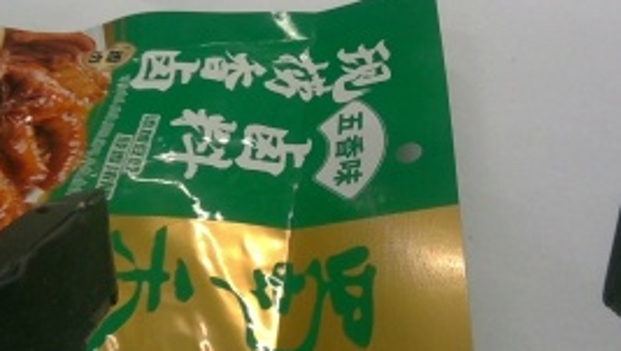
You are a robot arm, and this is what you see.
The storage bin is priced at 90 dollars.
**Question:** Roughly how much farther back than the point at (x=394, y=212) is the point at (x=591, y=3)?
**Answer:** 8.6 centimetres

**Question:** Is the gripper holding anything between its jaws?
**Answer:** No, the jaws are open and do not appear to be gripping anything.

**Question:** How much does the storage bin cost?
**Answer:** 90 dollars

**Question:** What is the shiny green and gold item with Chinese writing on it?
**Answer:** A food seasoning packet

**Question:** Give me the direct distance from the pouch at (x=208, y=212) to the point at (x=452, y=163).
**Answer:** 7.8 centimetres

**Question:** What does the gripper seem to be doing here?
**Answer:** Reaching for a food packet

